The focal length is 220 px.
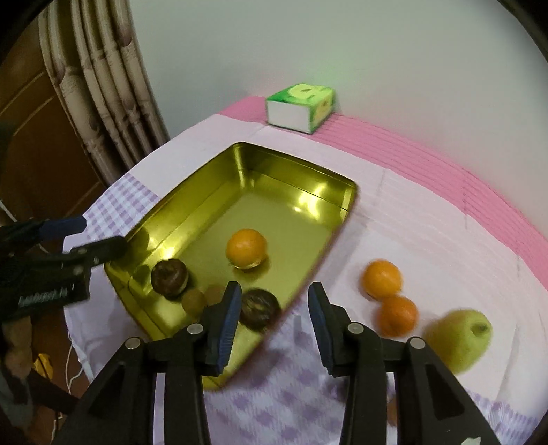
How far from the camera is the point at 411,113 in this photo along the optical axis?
313mm

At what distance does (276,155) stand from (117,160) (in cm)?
100.1

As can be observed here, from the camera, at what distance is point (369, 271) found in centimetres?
17.2

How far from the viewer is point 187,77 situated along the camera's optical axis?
0.595 m

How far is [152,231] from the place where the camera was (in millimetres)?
217

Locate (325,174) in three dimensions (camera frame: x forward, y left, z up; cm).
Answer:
(22.8, -5.6, 5.3)

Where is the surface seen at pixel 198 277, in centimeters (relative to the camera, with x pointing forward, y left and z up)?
(20.7, 7.8, -5.6)

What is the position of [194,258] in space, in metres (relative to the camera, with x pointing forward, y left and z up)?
(0.221, 0.087, -0.038)

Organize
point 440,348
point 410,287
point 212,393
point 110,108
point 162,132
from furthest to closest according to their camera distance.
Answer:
point 162,132, point 110,108, point 410,287, point 212,393, point 440,348

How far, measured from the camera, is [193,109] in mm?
714

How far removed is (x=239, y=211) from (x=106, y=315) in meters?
0.212

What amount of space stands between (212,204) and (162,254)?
8.9 centimetres

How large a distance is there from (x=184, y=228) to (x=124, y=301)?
0.119 meters

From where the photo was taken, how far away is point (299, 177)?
0.256m

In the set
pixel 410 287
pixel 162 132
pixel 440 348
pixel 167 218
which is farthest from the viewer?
pixel 162 132

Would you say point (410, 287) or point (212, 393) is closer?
point (212, 393)

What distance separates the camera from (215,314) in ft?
0.281

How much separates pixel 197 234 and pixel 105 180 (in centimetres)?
97.5

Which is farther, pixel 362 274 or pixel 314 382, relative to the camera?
pixel 362 274

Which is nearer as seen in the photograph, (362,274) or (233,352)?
(233,352)

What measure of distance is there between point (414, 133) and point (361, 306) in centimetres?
36.1

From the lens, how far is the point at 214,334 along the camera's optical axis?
0.240ft

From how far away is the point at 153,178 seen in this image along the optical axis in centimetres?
31.8
